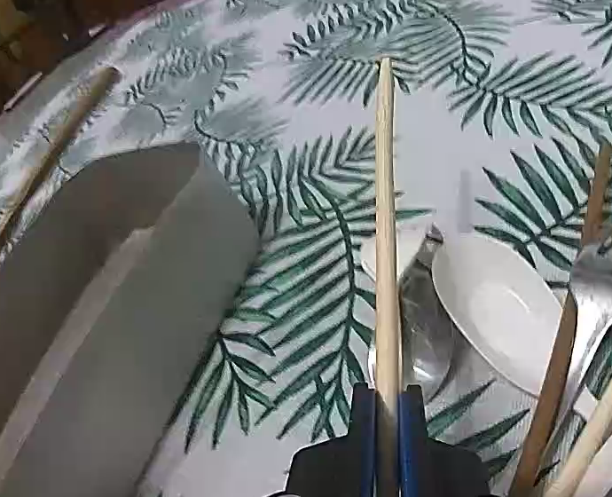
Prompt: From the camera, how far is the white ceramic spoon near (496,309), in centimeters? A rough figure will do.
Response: 16 centimeters

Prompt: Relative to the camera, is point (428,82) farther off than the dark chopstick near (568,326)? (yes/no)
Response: yes

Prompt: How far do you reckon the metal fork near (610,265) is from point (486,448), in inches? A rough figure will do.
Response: 3 inches

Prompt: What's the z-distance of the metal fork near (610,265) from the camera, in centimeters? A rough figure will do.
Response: 15 centimeters

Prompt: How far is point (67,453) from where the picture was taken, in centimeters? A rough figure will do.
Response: 17 centimeters

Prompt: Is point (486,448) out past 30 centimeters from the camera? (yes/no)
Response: no

